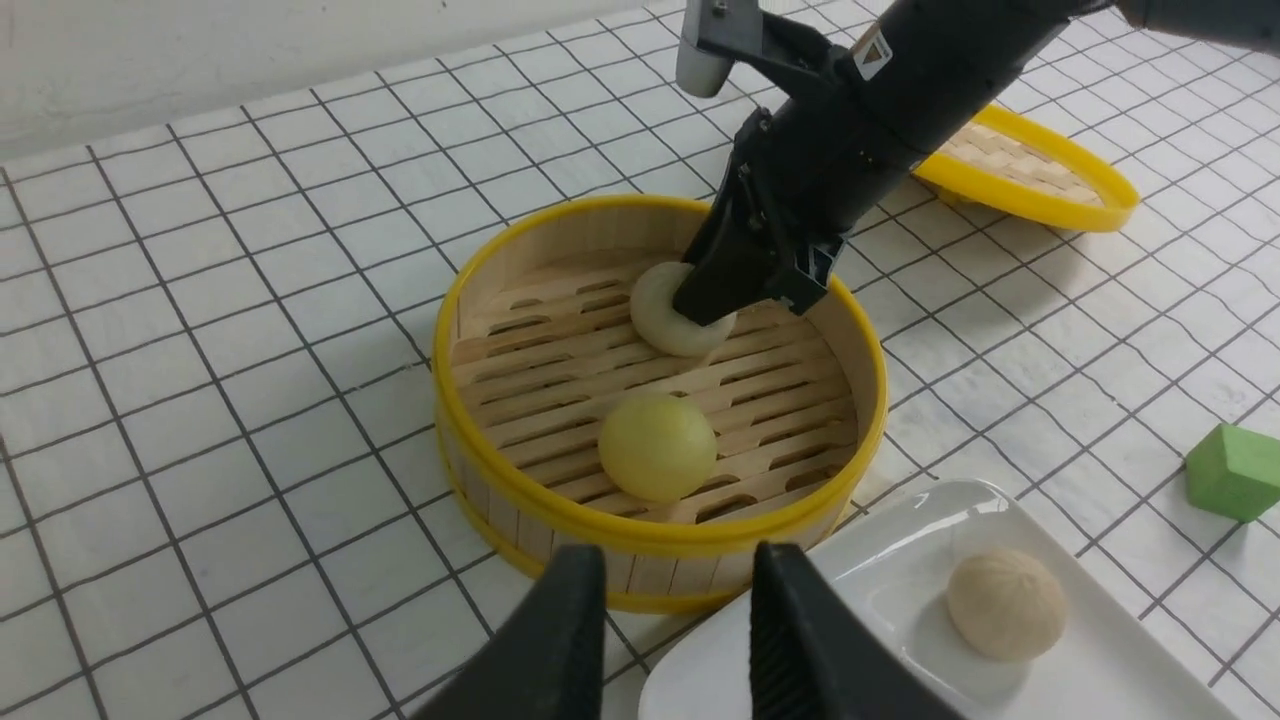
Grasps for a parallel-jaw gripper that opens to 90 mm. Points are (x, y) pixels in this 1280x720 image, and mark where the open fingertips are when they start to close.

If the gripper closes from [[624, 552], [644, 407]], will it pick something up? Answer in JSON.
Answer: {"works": false, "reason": "blocked"}

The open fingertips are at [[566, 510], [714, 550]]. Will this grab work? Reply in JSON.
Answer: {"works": false, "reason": "misses"}

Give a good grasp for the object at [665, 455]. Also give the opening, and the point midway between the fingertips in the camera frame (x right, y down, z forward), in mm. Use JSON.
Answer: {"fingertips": [[577, 441], [731, 478]], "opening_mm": 77, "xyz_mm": [4, 43, 437]}

